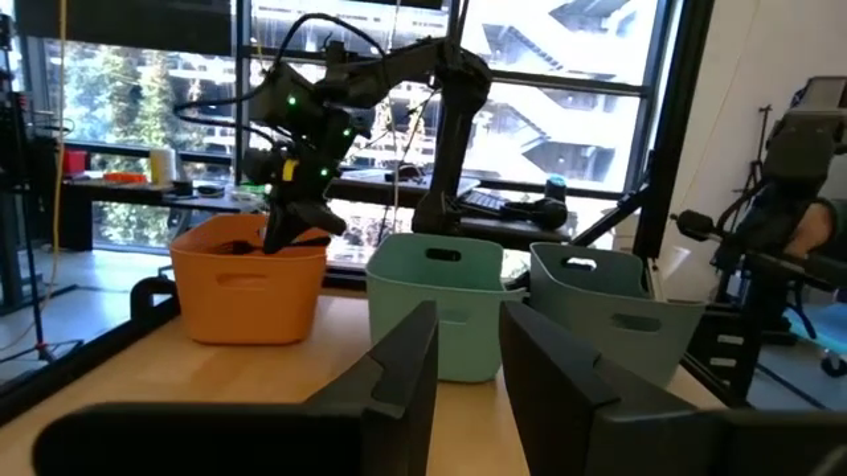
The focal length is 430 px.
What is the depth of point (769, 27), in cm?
295.0
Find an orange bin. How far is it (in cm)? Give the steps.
Position in the image: (248, 292)
Edges: (176, 278), (322, 278)
Size in pixels = 322 − 176 = 146 px
Real size ≈ 17.2 cm
Distance = focal length × real size ÷ size in pixels = 430 × 17.2 ÷ 146 = 50.7 cm
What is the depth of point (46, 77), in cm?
287.1
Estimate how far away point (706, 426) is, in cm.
3.8
